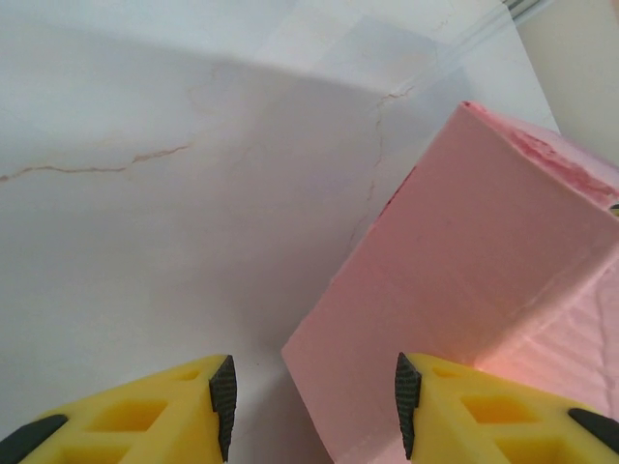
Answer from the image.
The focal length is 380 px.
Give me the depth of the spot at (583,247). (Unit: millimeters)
The camera sees the spot at (583,247) at a depth of 77mm.
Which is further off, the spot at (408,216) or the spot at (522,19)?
Between the spot at (408,216) and the spot at (522,19), the more distant from the lens is the spot at (522,19).
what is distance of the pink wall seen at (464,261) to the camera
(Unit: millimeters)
The range from the camera to the pink wall seen at (464,261) is 94mm.
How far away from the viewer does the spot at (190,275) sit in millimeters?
The distance between the camera and the spot at (190,275) comes out to 153mm.
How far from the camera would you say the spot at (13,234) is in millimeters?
The scene depth at the spot at (13,234) is 121mm.
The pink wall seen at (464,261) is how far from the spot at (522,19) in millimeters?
The Euclidean distance from the spot at (522,19) to the pink wall seen at (464,261) measures 763mm.
